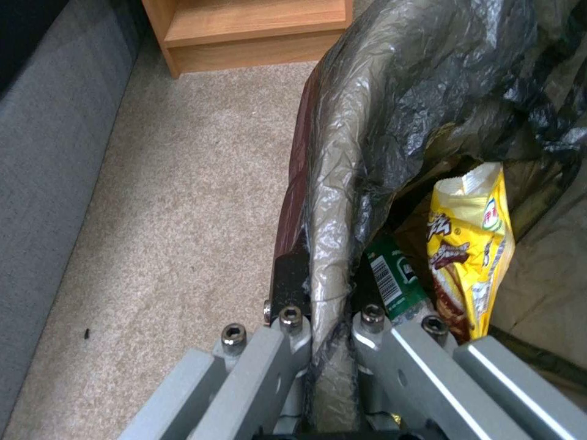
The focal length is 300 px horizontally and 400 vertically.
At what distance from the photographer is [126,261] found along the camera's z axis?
482 mm

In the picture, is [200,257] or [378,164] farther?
[200,257]

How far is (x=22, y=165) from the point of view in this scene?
0.42 m

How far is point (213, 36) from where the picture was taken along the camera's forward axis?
616 mm

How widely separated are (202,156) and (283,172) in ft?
0.53

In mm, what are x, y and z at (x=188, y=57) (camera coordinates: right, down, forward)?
(-231, -275, 656)

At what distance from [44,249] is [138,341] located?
7.33 inches

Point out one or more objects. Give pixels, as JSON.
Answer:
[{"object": "yellow snack wrapper", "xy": [467, 245]}]

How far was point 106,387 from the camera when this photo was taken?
15.78 inches

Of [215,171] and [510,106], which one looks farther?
[215,171]

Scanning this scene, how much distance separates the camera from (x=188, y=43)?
24.66 inches

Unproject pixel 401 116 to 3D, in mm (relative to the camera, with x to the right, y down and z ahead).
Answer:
(50, -37, 136)

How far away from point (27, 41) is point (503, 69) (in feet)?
1.93

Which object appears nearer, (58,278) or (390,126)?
(390,126)

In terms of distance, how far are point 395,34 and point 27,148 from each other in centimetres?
52.3

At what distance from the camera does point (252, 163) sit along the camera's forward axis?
1.764ft

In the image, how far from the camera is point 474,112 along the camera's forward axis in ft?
0.53

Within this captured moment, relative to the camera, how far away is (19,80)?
420mm
